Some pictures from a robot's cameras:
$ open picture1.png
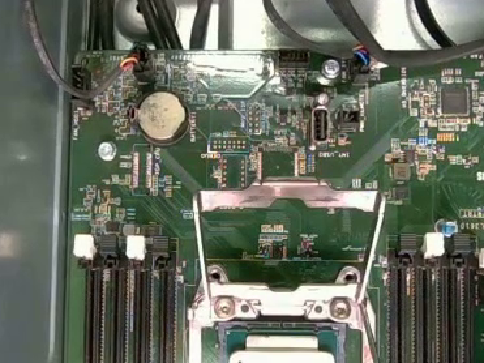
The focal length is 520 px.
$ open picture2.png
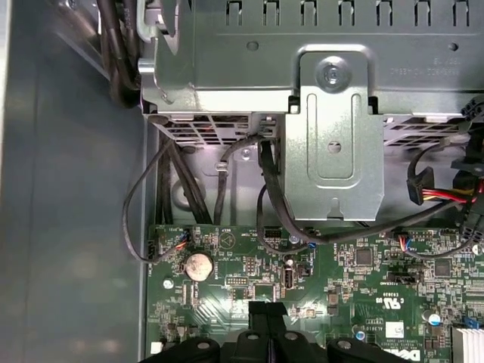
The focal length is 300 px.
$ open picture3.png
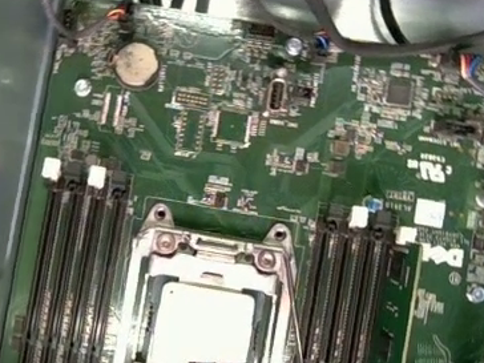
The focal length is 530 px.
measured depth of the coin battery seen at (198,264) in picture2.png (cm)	22.0
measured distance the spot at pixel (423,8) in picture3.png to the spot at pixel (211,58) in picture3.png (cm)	10.9
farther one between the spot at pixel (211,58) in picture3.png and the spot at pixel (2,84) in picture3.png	spot at pixel (211,58) in picture3.png
